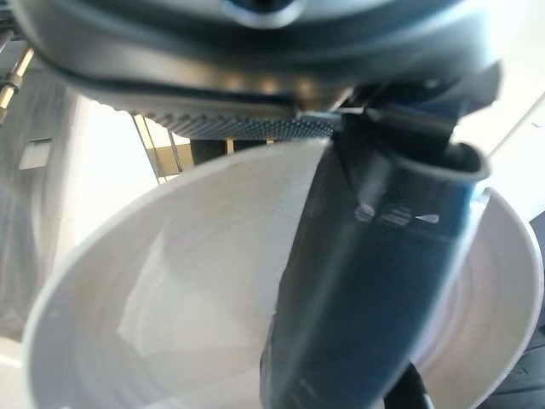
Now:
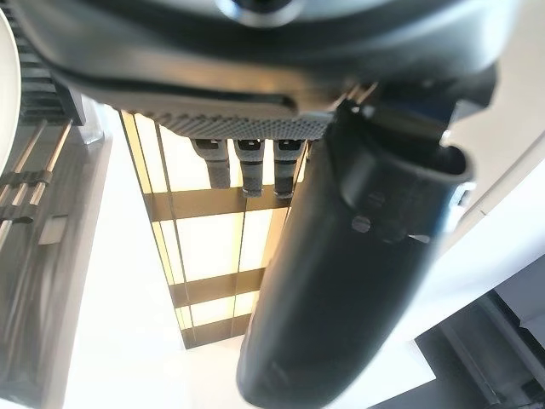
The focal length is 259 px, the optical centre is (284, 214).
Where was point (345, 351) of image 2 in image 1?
on the gripper
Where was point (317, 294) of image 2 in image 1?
on the gripper
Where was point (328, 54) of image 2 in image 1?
on the gripper
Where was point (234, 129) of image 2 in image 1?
on the gripper
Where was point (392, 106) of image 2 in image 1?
on the gripper
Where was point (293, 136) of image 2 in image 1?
on the gripper
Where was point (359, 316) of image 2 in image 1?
on the gripper
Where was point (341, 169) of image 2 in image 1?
on the gripper
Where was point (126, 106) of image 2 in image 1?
on the gripper
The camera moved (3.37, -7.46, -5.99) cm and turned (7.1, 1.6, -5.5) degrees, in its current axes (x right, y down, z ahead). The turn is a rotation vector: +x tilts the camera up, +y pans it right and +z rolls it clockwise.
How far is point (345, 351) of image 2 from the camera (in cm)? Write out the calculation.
Match in image 1: it moves with the camera, so can't triangulate
Estimated depth ≈ 6.8 cm
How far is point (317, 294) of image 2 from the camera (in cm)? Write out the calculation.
Match in image 1: it moves with the camera, so can't triangulate
Estimated depth ≈ 6.3 cm
